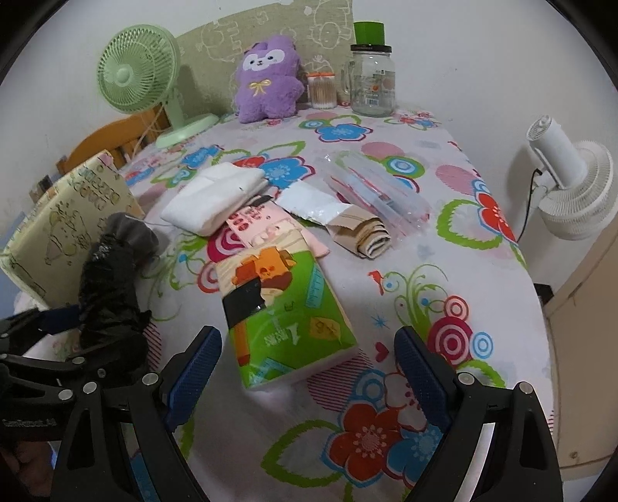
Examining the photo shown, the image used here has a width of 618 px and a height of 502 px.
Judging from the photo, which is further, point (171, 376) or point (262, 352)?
point (262, 352)

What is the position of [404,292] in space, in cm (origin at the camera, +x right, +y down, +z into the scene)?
(5.8, 1.7, 13.2)

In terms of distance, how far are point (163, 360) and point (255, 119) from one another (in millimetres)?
443

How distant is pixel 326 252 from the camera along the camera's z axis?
0.506 feet

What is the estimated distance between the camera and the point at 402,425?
0.09m

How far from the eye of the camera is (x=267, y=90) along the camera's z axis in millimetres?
353

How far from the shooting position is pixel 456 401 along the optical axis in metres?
0.06

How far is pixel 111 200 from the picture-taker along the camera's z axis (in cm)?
17.4

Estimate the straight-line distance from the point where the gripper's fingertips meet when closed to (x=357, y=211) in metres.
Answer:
0.08

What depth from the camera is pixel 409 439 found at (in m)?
0.08

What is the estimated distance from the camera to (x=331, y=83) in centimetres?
36.4

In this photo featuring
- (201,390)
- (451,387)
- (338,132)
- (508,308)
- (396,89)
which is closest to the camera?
(451,387)

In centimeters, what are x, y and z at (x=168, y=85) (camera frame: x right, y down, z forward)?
(-27.4, -35.4, 30.7)

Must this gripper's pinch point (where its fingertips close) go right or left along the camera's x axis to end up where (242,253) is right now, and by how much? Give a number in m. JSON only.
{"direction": "left", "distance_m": 0.036}

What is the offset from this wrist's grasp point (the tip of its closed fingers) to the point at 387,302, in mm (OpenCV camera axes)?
(45, -14, 1)

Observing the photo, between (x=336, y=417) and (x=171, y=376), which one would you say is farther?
(x=336, y=417)

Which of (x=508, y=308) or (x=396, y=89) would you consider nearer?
(x=508, y=308)

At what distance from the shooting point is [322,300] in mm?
105

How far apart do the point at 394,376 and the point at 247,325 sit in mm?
75

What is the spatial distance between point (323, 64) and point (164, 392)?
59.8 cm

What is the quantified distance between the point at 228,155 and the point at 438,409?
1.149ft

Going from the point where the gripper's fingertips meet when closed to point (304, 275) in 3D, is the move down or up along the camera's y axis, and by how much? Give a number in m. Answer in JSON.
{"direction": "up", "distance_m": 0.031}

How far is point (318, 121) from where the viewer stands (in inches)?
13.90

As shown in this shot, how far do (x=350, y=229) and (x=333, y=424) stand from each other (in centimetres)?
10.9

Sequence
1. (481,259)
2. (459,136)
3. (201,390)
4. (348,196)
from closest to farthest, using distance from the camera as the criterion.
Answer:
1. (201,390)
2. (481,259)
3. (348,196)
4. (459,136)

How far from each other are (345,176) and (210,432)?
0.647ft

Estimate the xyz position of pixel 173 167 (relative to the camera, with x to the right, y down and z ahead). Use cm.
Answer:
(-21.5, -15.7, 31.7)
